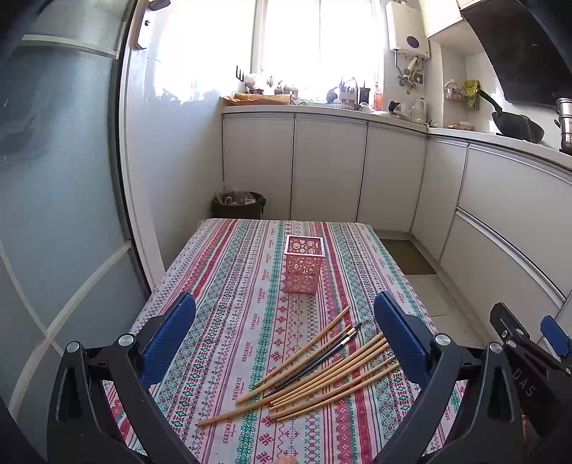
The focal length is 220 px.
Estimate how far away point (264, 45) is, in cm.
136.8
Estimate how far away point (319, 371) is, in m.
0.283
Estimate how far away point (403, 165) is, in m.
1.120
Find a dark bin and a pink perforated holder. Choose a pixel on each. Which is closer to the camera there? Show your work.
Dark bin: pixel (243, 211), depth ≈ 102.2 cm
Pink perforated holder: pixel (304, 255), depth ≈ 40.8 cm
Comparison: 40.8 < 102.2
Answer: pink perforated holder
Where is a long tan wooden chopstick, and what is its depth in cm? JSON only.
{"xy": [356, 381], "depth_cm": 26.0}
